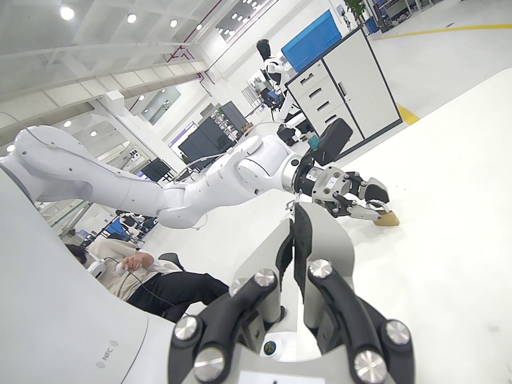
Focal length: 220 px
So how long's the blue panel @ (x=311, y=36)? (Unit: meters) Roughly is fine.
0.44 meters.

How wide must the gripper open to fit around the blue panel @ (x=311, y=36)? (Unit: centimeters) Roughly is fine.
My estimate is 23 centimeters.

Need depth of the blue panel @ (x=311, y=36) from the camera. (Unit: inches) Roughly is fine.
Maybe 64 inches.

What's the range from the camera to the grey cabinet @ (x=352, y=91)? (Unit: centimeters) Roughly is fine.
It's about 187 centimeters away.

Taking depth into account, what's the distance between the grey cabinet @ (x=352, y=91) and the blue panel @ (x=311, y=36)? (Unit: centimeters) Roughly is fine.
About 56 centimeters apart.

